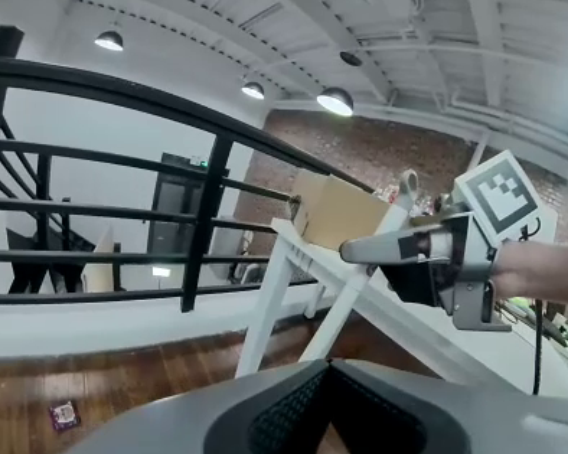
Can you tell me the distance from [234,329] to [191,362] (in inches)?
12.60

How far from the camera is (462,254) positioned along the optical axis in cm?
14.9

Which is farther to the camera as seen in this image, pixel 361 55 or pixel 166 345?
pixel 361 55

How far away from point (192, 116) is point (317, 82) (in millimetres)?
5059

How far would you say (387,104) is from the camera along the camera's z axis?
350.0 cm

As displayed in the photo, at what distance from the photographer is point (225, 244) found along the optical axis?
6912mm

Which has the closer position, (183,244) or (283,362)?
(283,362)

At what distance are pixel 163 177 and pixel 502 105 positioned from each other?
23.308 ft

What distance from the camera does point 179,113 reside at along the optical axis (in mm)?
679

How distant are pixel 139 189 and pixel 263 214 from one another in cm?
323.7

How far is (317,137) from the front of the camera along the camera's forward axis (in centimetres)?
478.3

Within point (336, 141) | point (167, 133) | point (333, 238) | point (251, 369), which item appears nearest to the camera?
point (333, 238)

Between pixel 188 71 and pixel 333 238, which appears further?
pixel 188 71

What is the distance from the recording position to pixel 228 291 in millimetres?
1135

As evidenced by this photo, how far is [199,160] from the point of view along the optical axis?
5848 mm

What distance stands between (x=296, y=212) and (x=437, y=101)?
3.300 metres

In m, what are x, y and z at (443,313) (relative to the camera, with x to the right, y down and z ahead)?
(0.288, 0.154, 0.310)

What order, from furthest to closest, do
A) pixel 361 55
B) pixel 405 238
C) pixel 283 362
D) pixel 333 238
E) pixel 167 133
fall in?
1. pixel 167 133
2. pixel 361 55
3. pixel 283 362
4. pixel 333 238
5. pixel 405 238

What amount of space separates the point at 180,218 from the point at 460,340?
0.930 meters

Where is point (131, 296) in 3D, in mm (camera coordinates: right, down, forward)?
(-653, 270, 826)

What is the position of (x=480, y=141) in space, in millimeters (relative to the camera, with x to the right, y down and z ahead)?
(2607, -1284, 2198)

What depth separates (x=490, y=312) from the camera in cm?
13.8

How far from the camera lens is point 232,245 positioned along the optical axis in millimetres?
6583
